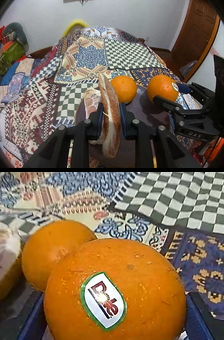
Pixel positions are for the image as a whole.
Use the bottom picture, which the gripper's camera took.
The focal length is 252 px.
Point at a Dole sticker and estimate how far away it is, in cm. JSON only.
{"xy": [115, 305], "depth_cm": 8.9}
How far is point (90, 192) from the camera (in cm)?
30.0
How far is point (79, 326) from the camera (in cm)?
8.8
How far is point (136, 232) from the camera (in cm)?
26.2
